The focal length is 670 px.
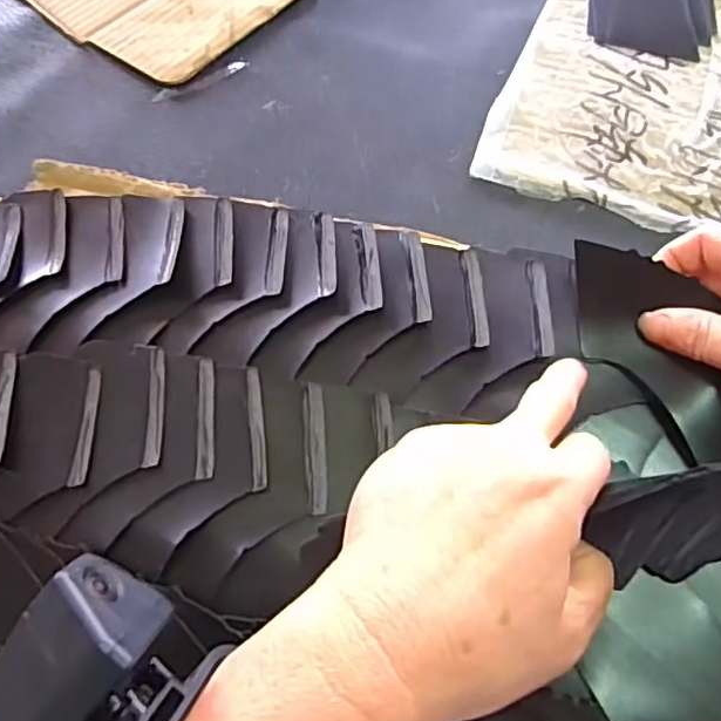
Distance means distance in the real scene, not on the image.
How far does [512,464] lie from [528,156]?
19.1 cm

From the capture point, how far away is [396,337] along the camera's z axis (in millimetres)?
293

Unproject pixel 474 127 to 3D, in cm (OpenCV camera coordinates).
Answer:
(6.3, -12.9, 34.6)

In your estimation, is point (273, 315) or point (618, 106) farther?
point (618, 106)

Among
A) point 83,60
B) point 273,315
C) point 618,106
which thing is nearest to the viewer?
point 273,315

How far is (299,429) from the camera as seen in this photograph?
284 millimetres

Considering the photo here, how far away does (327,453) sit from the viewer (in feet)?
0.917

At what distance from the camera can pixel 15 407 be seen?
0.978 feet

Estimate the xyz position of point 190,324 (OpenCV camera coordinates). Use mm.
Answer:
(-74, -20, 307)

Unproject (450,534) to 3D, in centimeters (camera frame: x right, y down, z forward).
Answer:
(2.6, 4.6, 20.1)

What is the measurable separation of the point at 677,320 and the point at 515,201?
0.107 metres

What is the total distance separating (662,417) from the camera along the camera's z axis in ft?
0.894

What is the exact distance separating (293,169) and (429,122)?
0.260 feet

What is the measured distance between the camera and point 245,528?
10.65 inches

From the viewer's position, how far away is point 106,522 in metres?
0.279

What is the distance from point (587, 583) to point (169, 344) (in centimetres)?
19.1

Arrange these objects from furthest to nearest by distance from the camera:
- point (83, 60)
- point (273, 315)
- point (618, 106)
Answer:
1. point (83, 60)
2. point (618, 106)
3. point (273, 315)

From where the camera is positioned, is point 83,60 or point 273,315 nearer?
point 273,315

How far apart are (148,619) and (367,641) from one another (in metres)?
0.056

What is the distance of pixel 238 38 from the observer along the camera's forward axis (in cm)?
38.1

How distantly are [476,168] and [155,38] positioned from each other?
212 millimetres

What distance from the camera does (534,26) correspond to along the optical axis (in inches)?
14.32

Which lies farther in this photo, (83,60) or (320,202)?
(83,60)
